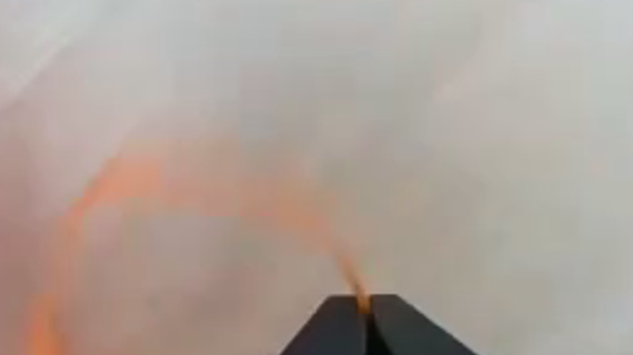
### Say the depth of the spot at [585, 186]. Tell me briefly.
138 millimetres or so.

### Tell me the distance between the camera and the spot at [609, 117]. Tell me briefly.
Close to 137 millimetres.

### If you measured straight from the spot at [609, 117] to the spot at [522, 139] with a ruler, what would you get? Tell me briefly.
It comes to 15 millimetres.

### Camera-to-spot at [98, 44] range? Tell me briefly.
That's 133 millimetres.

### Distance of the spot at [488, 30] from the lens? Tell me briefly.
It's about 136 millimetres away.

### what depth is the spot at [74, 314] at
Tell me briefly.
I'd say 136 millimetres.

